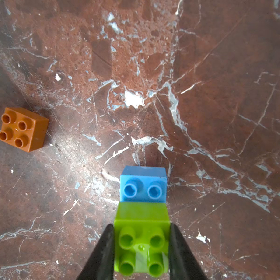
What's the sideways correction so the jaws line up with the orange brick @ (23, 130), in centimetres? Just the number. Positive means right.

-10.8

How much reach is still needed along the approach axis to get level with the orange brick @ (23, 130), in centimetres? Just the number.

7.0

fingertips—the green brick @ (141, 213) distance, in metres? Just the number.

0.011

